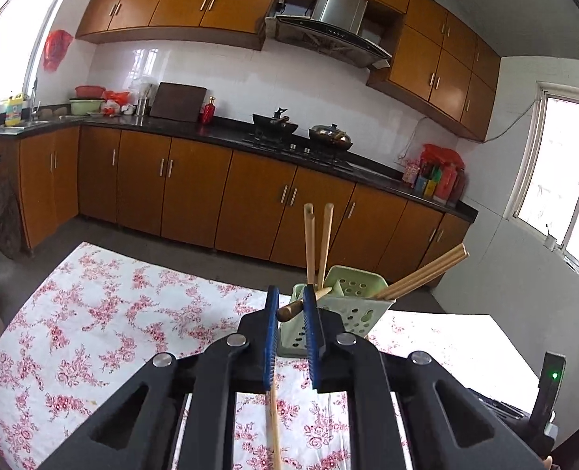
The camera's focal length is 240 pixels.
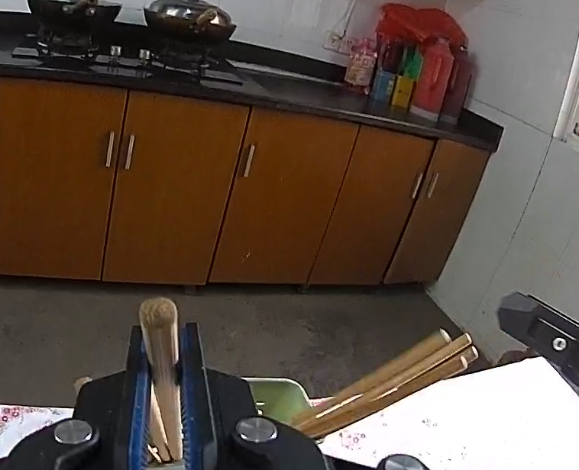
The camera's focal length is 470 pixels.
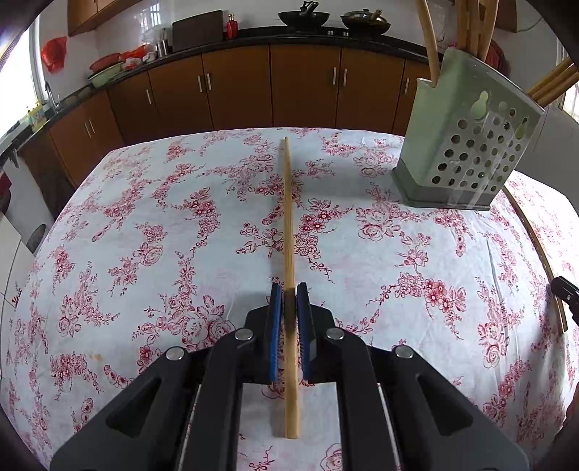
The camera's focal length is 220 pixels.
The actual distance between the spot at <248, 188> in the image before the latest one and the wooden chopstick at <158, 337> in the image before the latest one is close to 4.7 feet.
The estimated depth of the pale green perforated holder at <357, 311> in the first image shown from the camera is 1.0 feet.
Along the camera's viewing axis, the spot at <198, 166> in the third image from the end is 4.3 feet out.
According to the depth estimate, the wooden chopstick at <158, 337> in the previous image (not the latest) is 0.4 feet from the camera.
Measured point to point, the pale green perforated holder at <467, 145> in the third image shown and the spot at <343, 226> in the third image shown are 0.4 feet apart.
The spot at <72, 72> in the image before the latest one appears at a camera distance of 3.7 feet.
